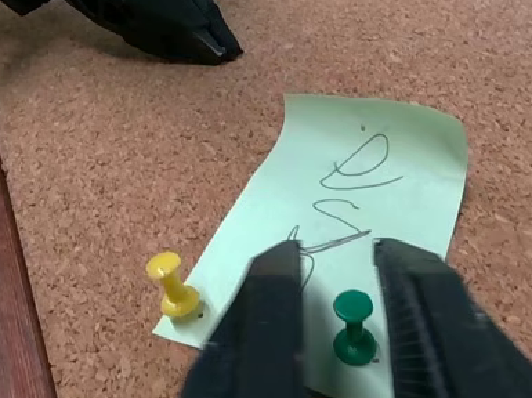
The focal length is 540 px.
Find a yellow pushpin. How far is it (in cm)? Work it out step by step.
Position in the image: (170, 285)
Opposite edges: (161, 253), (186, 318)
Span in pixels = sqrt((186 - 161)^2 + (318 - 253)^2) = 70 px
Real span: about 1.4 cm
Depth = focal length * real span / span in pixels = 540 * 1.4 / 70 = 10.8 cm
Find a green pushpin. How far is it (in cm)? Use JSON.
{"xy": [353, 321], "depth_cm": 9.1}
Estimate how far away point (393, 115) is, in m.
0.148
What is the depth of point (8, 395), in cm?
10.3
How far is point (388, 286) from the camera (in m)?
0.090
